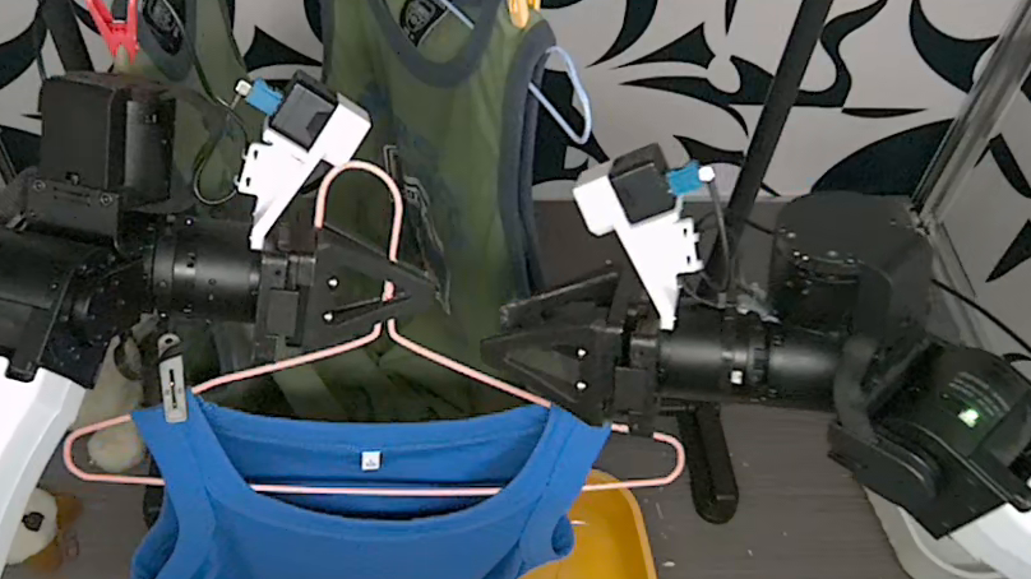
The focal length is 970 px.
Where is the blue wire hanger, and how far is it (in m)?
(560, 86), 1.158 m
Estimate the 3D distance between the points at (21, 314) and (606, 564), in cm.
66.2
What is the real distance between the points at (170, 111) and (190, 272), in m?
0.086
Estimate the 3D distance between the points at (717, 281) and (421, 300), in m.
0.501
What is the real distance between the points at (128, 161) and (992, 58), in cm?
102.7
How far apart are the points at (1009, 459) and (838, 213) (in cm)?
13.6
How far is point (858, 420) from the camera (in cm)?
47.0
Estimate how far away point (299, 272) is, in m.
0.504
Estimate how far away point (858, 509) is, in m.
0.965
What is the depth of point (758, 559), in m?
0.939
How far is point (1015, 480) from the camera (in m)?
0.439
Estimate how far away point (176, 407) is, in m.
0.589
